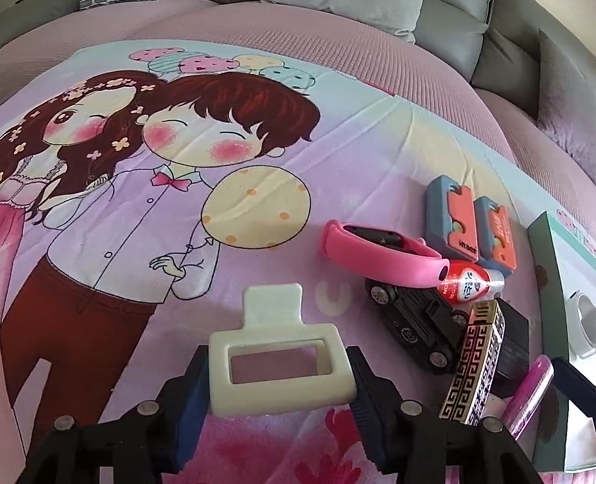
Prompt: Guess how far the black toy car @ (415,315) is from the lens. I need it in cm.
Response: about 12.9 cm

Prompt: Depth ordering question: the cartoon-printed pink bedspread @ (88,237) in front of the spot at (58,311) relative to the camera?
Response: nope

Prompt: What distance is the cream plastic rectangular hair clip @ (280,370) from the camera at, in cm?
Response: about 11.9 cm

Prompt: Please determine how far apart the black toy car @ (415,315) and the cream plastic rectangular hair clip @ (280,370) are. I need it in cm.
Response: about 6.9 cm

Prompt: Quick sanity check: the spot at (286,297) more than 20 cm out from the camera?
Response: nope

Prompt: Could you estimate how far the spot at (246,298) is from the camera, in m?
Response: about 0.110 m

